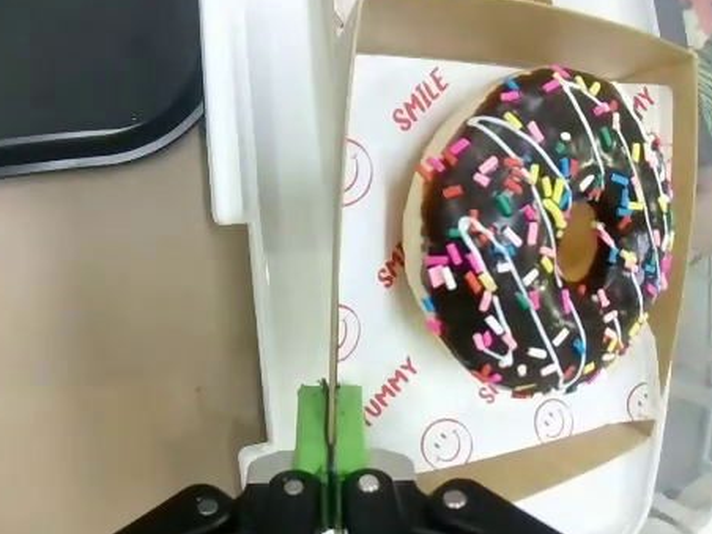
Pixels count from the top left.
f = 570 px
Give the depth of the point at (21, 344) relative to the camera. Somewhere near 21.3 centimetres.
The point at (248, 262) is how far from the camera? Roughly 24.1 centimetres.
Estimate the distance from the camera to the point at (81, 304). Close to 22.0 centimetres.
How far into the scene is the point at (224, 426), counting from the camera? Depth: 24.4 centimetres.
